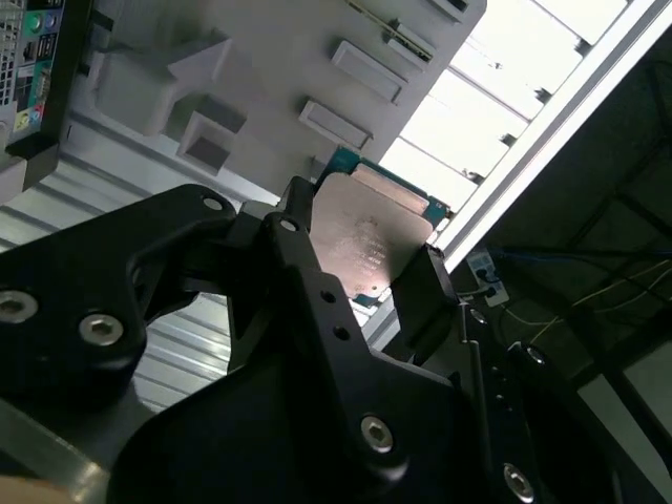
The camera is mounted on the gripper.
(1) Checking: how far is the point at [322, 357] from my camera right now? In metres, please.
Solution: 0.069
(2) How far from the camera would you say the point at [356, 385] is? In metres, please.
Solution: 0.067
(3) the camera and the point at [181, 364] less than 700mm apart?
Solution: yes
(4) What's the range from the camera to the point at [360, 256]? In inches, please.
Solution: 5.9
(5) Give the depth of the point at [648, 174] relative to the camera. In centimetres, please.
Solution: 119.2
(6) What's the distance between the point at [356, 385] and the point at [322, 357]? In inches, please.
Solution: 0.3
